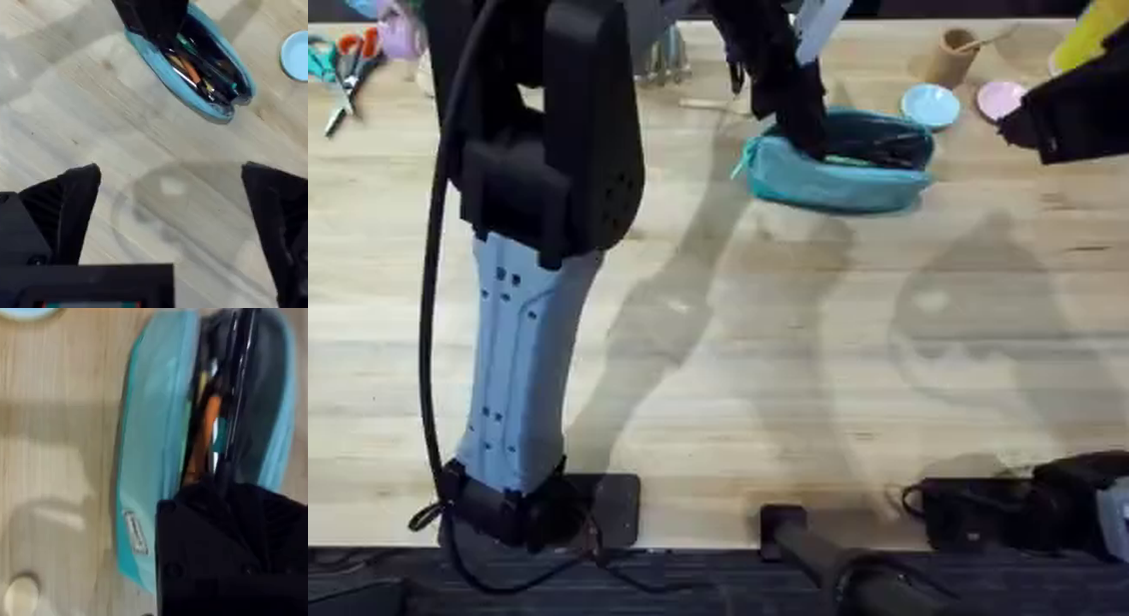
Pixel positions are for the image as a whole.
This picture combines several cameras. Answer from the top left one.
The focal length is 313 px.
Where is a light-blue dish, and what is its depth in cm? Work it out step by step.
Pixel: (306, 55)
Edge pixels: (304, 31), (304, 81)
Size in pixels = 81 − 31 = 50 px
Physical size ≈ 8.1 cm
Depth = focal length × physical size ÷ size in pixels = 313 × 8.1 ÷ 50 = 50.7 cm
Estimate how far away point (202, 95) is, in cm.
46.6
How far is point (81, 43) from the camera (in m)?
0.495
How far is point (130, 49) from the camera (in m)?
0.498
